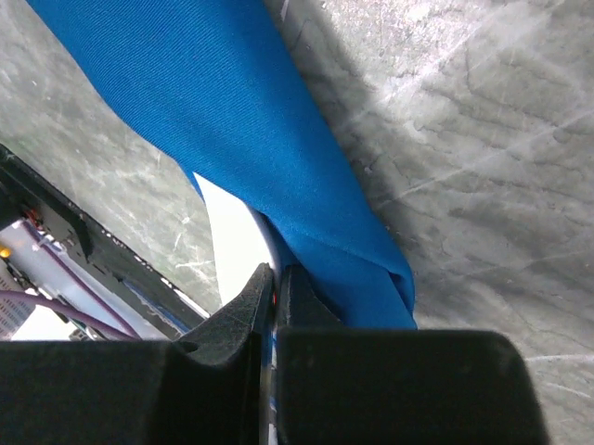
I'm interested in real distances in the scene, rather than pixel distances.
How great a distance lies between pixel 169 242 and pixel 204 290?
0.04 metres

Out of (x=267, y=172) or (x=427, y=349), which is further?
(x=267, y=172)

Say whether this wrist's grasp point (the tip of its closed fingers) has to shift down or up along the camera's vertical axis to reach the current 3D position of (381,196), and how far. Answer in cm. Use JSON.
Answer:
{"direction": "up", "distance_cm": 2.7}

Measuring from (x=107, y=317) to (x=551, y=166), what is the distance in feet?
1.83

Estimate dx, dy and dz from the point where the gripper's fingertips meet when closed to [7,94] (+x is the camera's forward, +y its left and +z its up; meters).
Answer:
(0.115, 0.187, 0.103)

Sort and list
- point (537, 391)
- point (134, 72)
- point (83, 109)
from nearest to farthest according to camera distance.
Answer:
point (134, 72) < point (537, 391) < point (83, 109)

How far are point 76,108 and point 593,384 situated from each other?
0.26m

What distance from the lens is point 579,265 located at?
0.358ft

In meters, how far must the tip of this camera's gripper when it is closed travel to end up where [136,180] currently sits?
0.13

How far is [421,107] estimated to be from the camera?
0.352ft

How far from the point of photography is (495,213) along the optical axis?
0.375 feet

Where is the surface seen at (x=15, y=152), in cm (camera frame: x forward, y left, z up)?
(33.5, 23.6, 5.9)

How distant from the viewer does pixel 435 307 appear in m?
0.15

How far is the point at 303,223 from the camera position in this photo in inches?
4.64

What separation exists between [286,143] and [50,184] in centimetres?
29.8

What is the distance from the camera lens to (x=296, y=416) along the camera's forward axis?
3.0 cm

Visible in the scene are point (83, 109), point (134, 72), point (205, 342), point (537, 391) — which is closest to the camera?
point (205, 342)

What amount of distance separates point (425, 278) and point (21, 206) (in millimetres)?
366

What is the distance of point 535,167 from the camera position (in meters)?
0.10

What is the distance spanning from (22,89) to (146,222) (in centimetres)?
11.0

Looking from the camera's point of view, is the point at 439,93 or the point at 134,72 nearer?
the point at 439,93

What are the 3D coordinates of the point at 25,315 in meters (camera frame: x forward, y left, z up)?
(0.795, 0.539, -0.185)

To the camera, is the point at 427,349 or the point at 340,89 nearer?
the point at 427,349

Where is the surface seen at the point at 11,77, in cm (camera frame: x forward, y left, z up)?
(24.4, 17.5, 8.9)

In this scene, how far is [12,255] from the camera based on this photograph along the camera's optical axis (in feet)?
2.16

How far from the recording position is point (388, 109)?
113 millimetres

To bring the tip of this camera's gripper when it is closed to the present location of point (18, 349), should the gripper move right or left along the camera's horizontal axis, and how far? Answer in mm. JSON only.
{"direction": "left", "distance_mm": 18}
